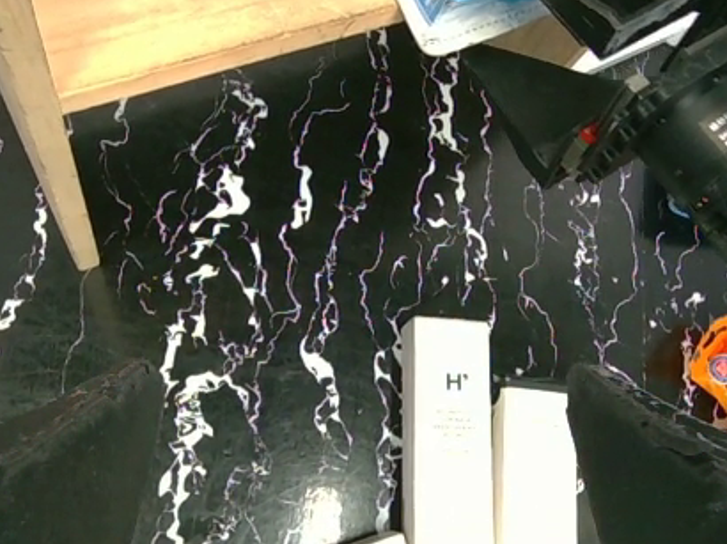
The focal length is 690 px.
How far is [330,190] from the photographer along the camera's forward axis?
536mm

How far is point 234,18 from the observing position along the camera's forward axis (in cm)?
30.7

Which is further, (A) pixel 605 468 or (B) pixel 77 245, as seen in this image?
(B) pixel 77 245

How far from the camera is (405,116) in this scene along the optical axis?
1.883ft

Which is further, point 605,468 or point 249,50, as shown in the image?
point 249,50

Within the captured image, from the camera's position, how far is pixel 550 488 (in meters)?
0.47

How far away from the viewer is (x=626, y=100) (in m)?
0.29

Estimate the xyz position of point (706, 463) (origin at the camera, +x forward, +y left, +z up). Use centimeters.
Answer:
(8.9, -4.5, -2.5)

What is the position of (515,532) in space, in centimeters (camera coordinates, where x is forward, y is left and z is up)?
(45.6, -10.2, -17.5)

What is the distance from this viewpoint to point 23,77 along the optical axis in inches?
10.00

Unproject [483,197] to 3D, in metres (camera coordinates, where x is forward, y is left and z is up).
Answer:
(0.571, -0.099, 0.061)

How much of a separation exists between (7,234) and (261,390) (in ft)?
0.65

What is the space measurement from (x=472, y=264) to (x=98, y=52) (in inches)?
13.31

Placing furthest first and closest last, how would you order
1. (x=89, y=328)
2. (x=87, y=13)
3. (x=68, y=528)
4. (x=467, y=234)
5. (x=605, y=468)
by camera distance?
(x=467, y=234), (x=89, y=328), (x=87, y=13), (x=605, y=468), (x=68, y=528)

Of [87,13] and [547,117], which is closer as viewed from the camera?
[87,13]

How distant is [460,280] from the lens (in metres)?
0.54

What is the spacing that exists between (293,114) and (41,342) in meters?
0.25

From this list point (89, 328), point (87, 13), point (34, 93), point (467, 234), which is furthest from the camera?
point (467, 234)

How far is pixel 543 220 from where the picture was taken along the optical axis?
1.901ft

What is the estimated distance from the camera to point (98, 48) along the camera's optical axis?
0.29m

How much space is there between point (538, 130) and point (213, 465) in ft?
0.96

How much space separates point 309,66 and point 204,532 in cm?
36.1

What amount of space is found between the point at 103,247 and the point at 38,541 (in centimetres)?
41.2
